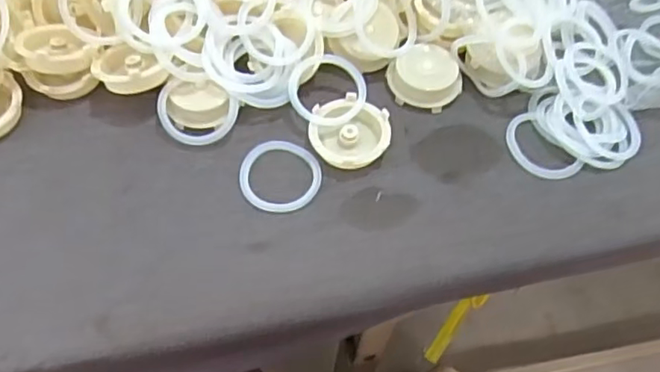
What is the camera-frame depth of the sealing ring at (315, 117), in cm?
44.4
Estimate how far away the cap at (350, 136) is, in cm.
43.5
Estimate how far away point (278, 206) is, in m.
0.421
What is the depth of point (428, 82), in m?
0.453
